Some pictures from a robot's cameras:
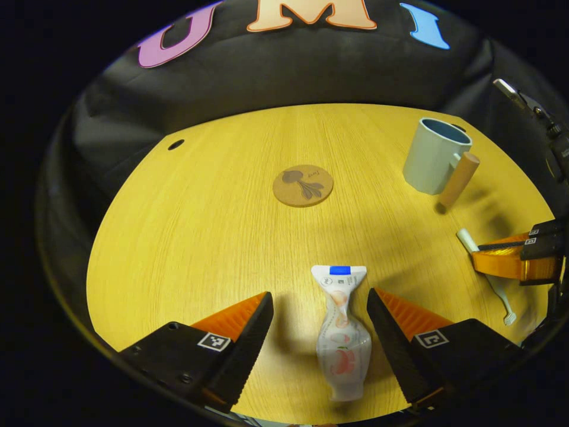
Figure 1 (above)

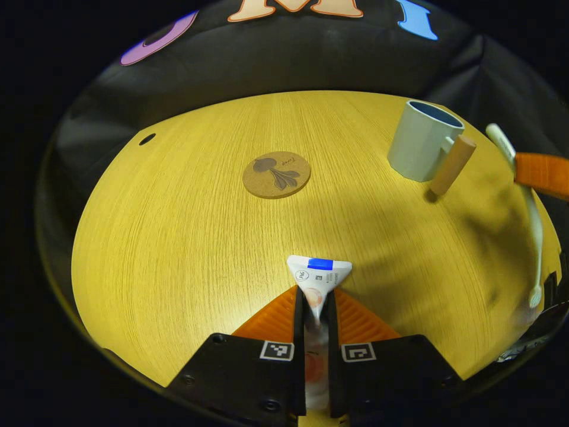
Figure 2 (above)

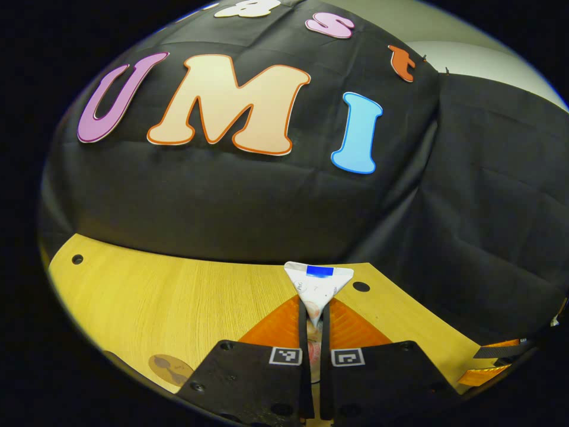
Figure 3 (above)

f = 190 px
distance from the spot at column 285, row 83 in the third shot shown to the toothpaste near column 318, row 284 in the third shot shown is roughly 19 inches
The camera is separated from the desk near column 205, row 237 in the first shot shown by 9 inches.
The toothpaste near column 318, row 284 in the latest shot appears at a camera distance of 5 inches.
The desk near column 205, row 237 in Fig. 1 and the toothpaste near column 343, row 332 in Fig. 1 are 8 inches apart.
